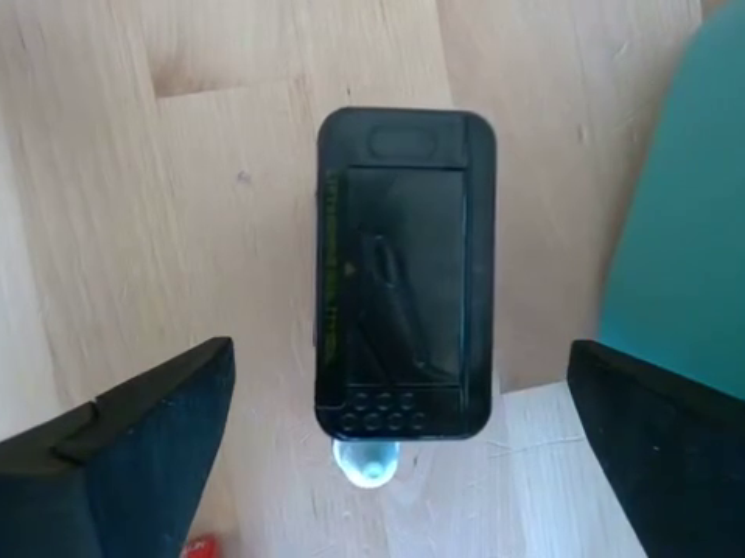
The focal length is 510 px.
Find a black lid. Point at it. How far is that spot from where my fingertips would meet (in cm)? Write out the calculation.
Where the fingertips would meet: pixel (409, 361), depth ~ 10.9 cm
Black lid: pixel (406, 271), depth ~ 8.2 cm
Forward = object depth - fingertip depth = 8.2 - 10.9 = -2.7 cm
Right of the fingertips ~ -0.3 cm
Down from the fingertips ~ -1.9 cm
Straight-line distance = sqrt(forward**2 + right**2 + down**2) = sqrt((-2.7)**2 + (-0.3)**2 + (-1.9)**2) = 3.3 cm
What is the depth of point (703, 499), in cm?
7.1
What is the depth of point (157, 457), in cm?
7.4
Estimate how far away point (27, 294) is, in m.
0.16
